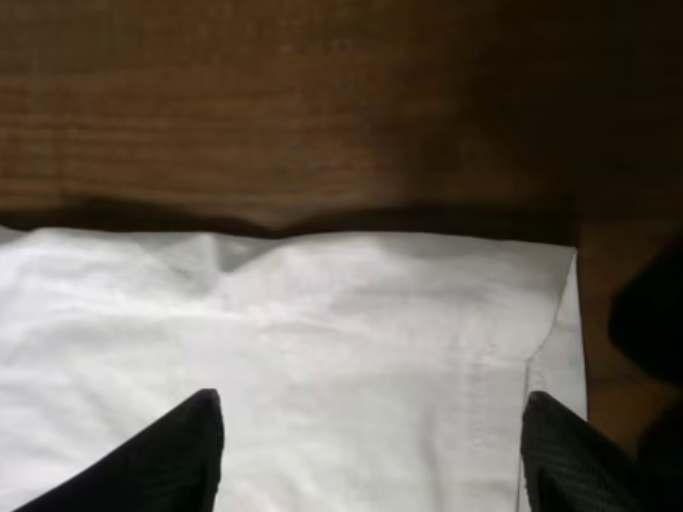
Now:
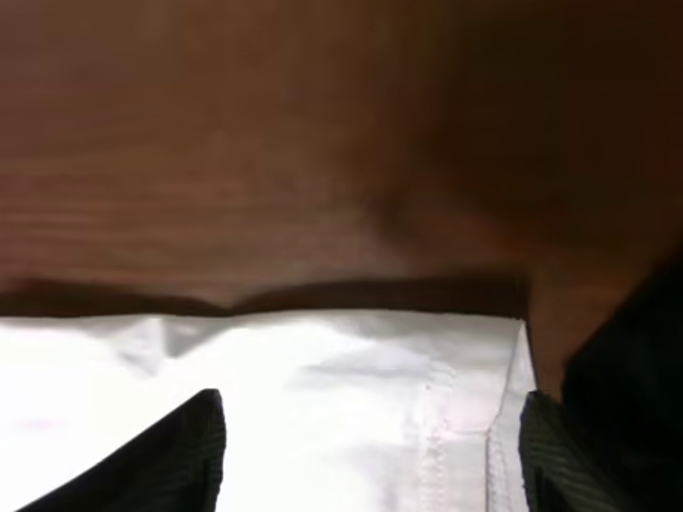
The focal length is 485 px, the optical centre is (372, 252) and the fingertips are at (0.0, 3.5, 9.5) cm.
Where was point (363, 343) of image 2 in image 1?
[415, 267]
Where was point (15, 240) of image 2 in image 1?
[71, 156]
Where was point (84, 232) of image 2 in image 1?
[140, 150]
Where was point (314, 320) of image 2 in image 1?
[367, 243]
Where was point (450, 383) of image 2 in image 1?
[497, 309]
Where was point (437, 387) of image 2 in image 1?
[489, 310]
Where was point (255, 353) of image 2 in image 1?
[306, 272]
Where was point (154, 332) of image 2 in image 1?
[206, 249]
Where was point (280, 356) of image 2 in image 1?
[331, 276]
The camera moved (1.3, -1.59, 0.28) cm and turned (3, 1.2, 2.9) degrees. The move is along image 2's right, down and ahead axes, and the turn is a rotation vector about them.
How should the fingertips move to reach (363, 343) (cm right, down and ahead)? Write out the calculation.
Match in image 1: (415, 267)
Lens distortion: small
Corrected for the turn = (415, 267) rotated by (-3, -1.2, -2.9) degrees = (406, 290)
Shift in y = 290 − 343 = -53 px
Pixels from centre = 290 − 252 = 38 px
Depth = (focal length × move down − pixels from centre × move ahead) / shift = (485 × (-1.59) − 38 × 0.28) / (-53) = (-771.15 − 10.64) / (-53) = -781.79 / (-53) = 14.8 cm
Right of the camera = (x − centre x) × depth / focal length = (363 − 372) × 14.8 / 485 = -0.3 cm
Down from the camera = (y − centre y) × depth / focal length = (343 − 252) × 14.8 / 485 = 2.8 cm
Offset = (right, down, depth) − fingertips = (-0.3, 2.8, 14.8) − (0.0, 3.5, 9.5) = (-0.3, -0.7, 5.3) cm
If I closed now, would that point be between the fingertips? no
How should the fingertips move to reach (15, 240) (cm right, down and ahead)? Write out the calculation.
Match in image 1: (71, 156)
Lens distortion: small
Corrected for the turn = (71, 156) rotated by (-3, -1.2, -2.9) degrees = (55, 197)
Shift in y = 197 − 240 = -43 px
Pixels from centre = 197 − 252 = -55 px
Depth = (focal length × move down − pixels from centre × move ahead) / shift = (485 × (-1.59) − (-55) × 0.28) / (-43) = (-771.15 − (-15.4)) / (-43) = -755.75 / (-43) = 17.6 cm
Right of the camera ≈ -13.1 cm
Down from the camera ≈ -0.5 cm
Offset = (right, down, depth) − fingertips = (-13.1, -0.5, 17.6) − (0.0, 3.5, 9.5) = (-13.1, -4.0, 8.1) cm
If I closed now, would that point be between the fingertips? no
